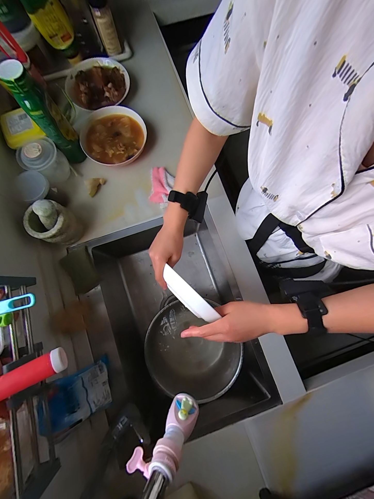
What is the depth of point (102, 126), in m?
0.594
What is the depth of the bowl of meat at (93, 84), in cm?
64.1
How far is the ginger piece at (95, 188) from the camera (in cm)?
59.3
